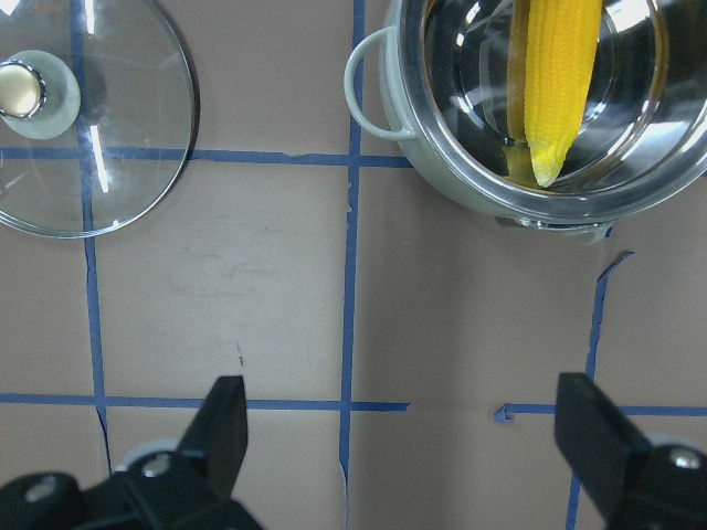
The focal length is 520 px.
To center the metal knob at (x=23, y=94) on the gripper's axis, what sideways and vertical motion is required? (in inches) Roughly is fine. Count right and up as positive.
(-11, 5)

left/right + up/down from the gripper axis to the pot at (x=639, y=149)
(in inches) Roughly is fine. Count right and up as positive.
(7, 3)

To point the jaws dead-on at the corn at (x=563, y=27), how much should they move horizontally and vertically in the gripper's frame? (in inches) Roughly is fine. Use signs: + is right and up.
(5, 6)

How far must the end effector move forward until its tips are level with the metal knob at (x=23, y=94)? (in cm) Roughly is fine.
25

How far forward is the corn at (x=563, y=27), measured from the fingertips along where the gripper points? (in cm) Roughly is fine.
24

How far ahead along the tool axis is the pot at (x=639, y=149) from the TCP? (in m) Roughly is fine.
0.25

